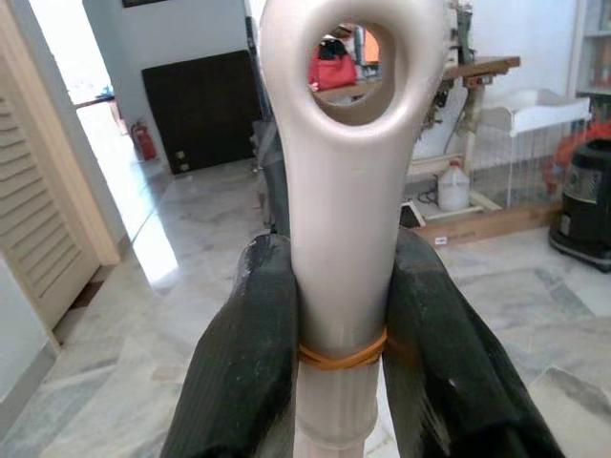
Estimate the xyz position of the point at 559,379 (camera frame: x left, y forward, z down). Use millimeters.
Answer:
(-633, 977, 380)

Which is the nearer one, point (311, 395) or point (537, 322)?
point (311, 395)

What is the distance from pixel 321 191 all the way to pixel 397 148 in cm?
1.4

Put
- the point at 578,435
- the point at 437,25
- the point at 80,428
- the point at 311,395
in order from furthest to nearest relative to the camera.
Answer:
the point at 80,428
the point at 578,435
the point at 311,395
the point at 437,25

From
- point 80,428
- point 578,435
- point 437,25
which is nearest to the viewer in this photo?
point 437,25

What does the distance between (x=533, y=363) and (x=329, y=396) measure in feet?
3.772

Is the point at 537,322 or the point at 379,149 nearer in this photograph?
the point at 379,149

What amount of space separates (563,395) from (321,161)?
1.149m

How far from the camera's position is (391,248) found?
74 mm

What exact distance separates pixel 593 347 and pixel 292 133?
4.212 ft

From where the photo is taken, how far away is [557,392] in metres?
0.949

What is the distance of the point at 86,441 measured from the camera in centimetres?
104.4

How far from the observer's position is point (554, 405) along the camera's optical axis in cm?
92.3

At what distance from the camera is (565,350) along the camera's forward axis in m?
1.045

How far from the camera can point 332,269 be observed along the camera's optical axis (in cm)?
7.1

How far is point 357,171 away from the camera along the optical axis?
6.2 centimetres

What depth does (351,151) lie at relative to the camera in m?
0.060

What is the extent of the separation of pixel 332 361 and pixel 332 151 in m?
0.045

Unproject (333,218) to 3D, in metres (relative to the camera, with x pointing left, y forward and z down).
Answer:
(-0.004, 0.066, -0.002)

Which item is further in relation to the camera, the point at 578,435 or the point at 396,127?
the point at 578,435

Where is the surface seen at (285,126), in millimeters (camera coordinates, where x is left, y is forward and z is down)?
(4, 62, -16)

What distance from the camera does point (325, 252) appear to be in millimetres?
70

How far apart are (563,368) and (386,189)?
3.910 ft
